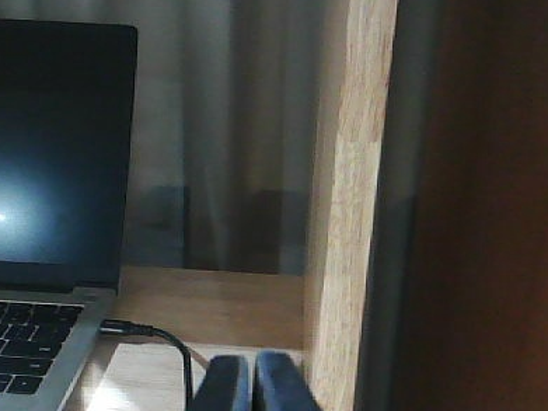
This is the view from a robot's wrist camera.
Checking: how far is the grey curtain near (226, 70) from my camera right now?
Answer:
Approximately 66.2 cm.
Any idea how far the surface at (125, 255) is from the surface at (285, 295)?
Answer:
About 20.4 cm.
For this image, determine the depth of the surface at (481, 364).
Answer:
58.4 cm.
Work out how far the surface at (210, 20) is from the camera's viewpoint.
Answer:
The depth is 64.6 cm.
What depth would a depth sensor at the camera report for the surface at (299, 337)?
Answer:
Approximately 50.9 cm.
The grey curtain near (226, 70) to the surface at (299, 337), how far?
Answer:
I get 27.9 cm.
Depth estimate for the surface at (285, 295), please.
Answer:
Maybe 57.4 cm.
